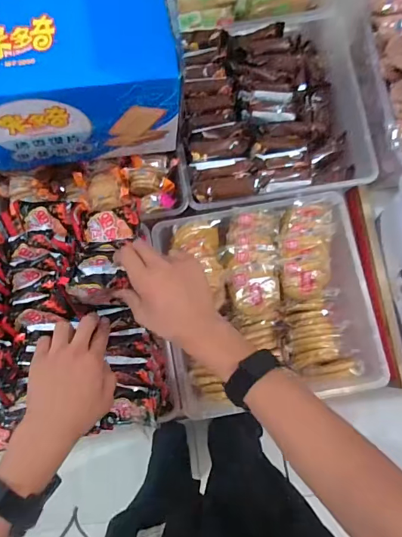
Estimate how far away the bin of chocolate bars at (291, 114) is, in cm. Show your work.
Endpoints: (180, 120), (367, 120)
True span ≈ 29.4 cm
Span in the image = 367 - 180 = 187 px
Focal length ≈ 410 px
Distance from the camera = focal length · true span / span in the image = 410 · 29.4 / 187 = 64.5 cm
